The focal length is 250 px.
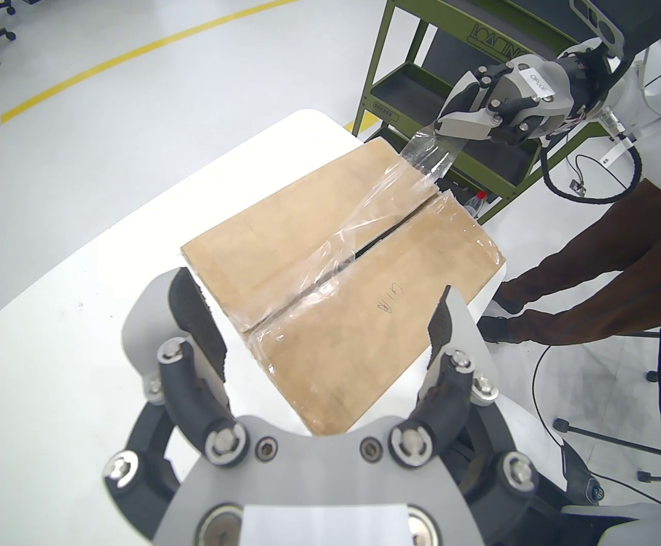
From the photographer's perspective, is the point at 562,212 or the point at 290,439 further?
the point at 562,212

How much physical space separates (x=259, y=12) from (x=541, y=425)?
3040 millimetres

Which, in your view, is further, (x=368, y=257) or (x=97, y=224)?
(x=97, y=224)

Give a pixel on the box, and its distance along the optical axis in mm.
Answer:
(335,270), 267 mm

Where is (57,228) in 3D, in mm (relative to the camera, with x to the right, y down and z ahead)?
(-1174, -205, 1015)

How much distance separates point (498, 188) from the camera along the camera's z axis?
2.766 feet

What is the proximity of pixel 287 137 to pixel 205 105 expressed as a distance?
1.244 meters

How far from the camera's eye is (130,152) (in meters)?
1.209

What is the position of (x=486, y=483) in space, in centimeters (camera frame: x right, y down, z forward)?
(4.4, 5.6, 6.1)

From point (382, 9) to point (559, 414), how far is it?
334.6cm

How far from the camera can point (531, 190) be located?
147.3 centimetres

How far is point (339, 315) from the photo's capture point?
0.817 ft

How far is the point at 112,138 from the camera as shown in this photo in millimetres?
1223

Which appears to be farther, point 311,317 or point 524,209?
point 524,209

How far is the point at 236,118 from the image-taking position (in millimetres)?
1387

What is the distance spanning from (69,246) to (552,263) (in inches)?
75.67

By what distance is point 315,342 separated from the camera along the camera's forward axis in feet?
0.774

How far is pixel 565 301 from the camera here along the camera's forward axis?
119.9 cm

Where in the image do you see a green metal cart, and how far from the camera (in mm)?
[408, 77], 1026 mm
